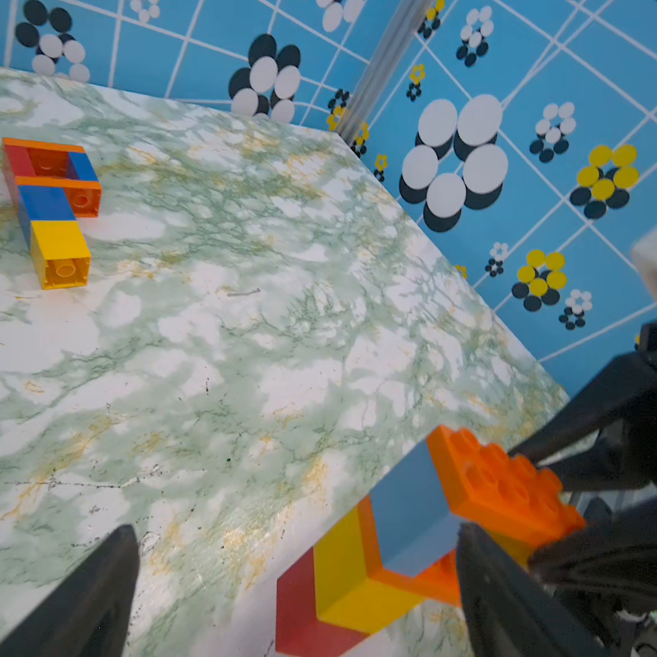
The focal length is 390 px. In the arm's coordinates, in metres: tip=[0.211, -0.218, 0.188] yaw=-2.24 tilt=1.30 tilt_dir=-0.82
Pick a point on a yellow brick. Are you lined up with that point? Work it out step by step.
Yellow brick: at (361, 604)
Going straight down, the gripper lands at: (133, 653)
Offset right in the image: about 0.071 m
Offset up in the image: about 0.008 m
Image right, in the arm's axes = (cos(yaw), sin(yaw)) = (cos(-2.24), sin(-2.24)) = (-0.620, -0.784)
Image up, in the arm's axes = (-sin(yaw), cos(yaw)) = (0.784, -0.620)
Move = offset right * image right + offset up * image up = 0.071 * (-0.620, -0.784) + 0.008 * (0.784, -0.620) = (-0.038, -0.061) m
New position = tip + move = (0.211, -0.218) + (-0.038, -0.061) = (0.173, -0.279) m
Distance to move = sqrt((-0.038)^2 + (-0.061)^2) = 0.072 m
Lined up (within 0.02 m)? 0.072 >= 0.02, so no
